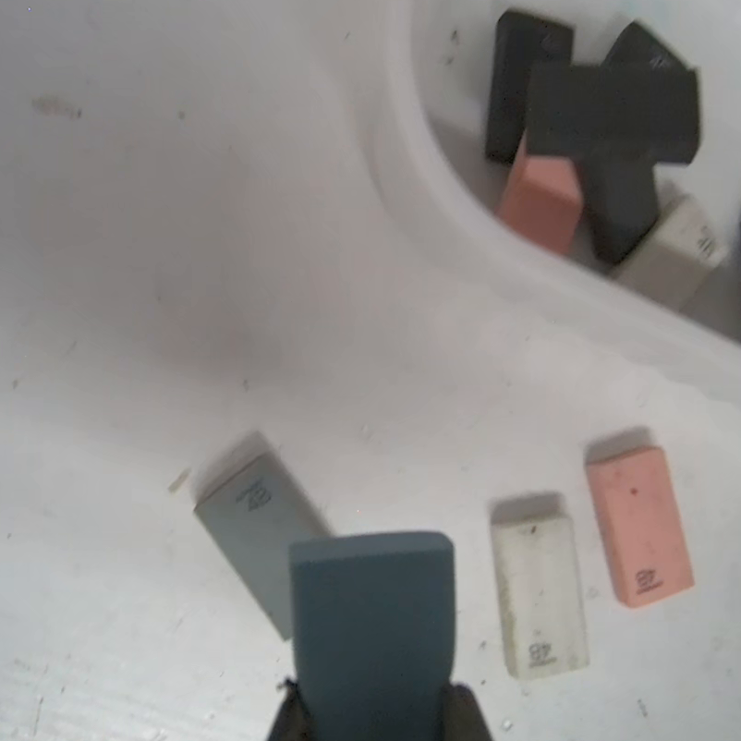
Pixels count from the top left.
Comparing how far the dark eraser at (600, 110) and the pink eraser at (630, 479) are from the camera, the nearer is the dark eraser.
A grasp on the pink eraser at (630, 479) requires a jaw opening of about 2.7 cm.
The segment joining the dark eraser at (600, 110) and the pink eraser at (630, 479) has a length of 10.7 cm.
